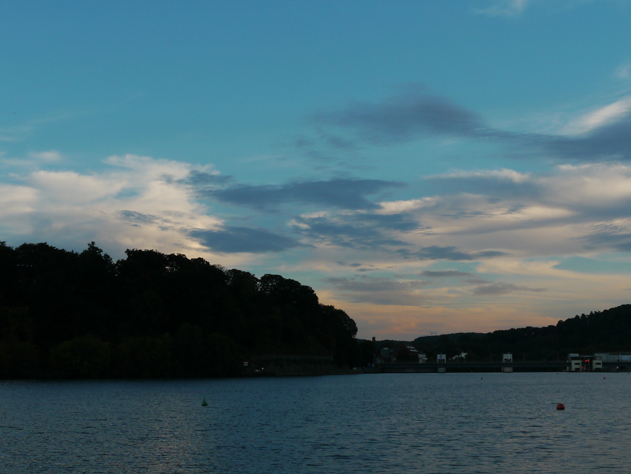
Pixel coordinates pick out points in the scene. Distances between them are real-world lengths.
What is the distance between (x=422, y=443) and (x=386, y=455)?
9.95m

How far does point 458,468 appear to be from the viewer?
163 feet

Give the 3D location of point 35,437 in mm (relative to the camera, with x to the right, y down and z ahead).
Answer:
(-24447, 17557, 72146)

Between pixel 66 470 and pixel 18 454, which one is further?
pixel 18 454

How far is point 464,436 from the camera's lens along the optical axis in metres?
73.6

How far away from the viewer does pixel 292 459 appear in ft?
185

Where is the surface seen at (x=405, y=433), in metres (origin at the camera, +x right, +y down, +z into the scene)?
(8.62, 18.79, 77.26)

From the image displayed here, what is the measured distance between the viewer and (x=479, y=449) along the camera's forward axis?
6185 cm

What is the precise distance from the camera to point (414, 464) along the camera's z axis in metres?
52.2

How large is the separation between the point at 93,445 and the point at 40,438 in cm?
789

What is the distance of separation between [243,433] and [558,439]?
2919 centimetres

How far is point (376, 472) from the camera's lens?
4888cm

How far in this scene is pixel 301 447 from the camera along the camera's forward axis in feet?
211

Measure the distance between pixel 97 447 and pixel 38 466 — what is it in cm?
1143

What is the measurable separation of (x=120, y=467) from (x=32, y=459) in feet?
25.8

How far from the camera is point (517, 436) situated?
73.8m

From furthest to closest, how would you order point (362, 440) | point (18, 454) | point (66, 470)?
point (362, 440), point (18, 454), point (66, 470)

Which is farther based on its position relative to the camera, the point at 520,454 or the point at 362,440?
the point at 362,440

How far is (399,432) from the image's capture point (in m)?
79.0

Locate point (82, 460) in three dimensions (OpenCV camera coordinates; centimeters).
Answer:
(-1568, 1515, 5552)

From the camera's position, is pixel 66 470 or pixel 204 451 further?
pixel 204 451

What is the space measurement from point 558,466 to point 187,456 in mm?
25667

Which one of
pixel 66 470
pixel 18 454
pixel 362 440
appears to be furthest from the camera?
pixel 362 440
